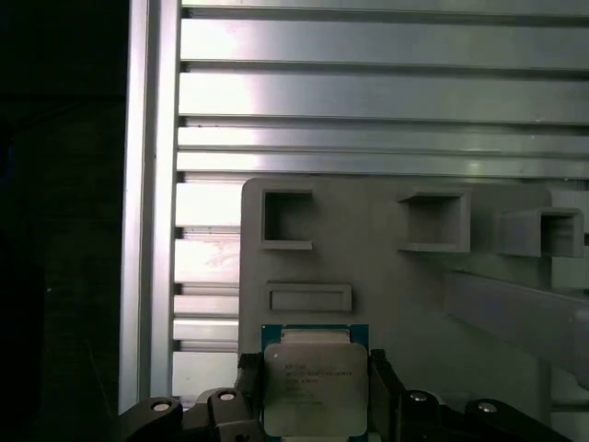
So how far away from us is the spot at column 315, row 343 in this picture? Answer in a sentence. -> The range from the camera to the spot at column 315, row 343 is 15.0 cm.
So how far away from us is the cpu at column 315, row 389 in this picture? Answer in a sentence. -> The range from the camera to the cpu at column 315, row 389 is 14.7 cm.
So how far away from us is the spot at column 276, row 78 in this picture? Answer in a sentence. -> The range from the camera to the spot at column 276, row 78 is 26.3 cm.
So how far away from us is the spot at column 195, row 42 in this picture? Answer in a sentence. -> The range from the camera to the spot at column 195, row 42 is 26.3 cm.
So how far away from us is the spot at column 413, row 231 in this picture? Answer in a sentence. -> The range from the camera to the spot at column 413, row 231 is 25.3 cm.
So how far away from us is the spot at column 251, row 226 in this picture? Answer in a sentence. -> The range from the camera to the spot at column 251, row 226 is 25.4 cm.
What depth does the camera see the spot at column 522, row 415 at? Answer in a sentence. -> The camera is separated from the spot at column 522, row 415 by 10.1 cm.
